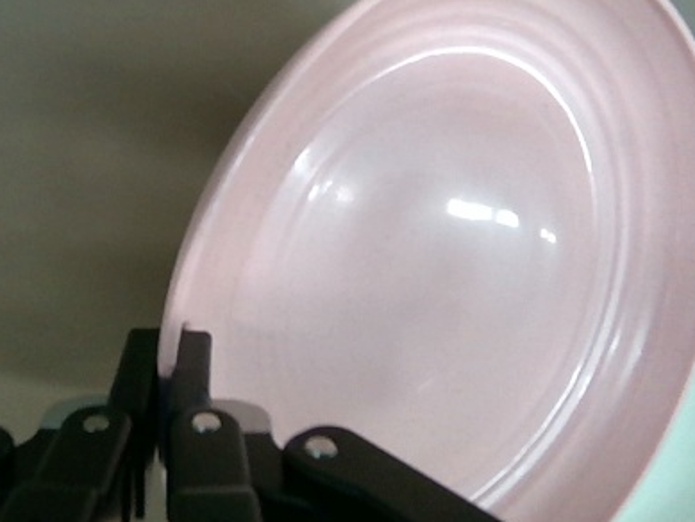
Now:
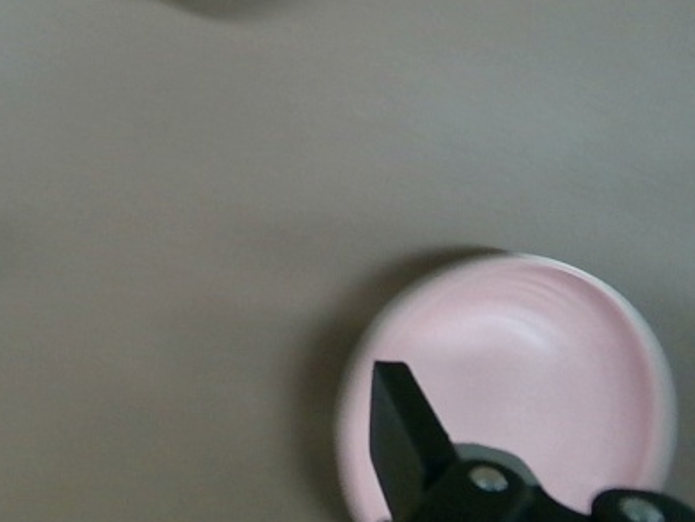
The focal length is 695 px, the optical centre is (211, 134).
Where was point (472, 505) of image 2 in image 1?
on the gripper
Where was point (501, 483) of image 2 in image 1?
on the gripper
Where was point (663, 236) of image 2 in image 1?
out of view
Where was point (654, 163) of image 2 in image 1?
out of view
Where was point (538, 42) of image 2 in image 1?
out of view
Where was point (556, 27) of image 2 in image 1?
out of view
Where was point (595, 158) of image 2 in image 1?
out of view
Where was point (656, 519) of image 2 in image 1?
on the gripper
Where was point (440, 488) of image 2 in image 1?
on the gripper
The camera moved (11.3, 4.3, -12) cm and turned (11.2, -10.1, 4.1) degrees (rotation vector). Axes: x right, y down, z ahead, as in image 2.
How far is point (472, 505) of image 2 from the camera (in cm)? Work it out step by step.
In image 1: it moves with the camera, so can't triangulate
Estimated depth ≈ 9.9 cm
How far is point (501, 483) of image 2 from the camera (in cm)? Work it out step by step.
In image 1: it moves with the camera, so can't triangulate
Estimated depth ≈ 10.2 cm
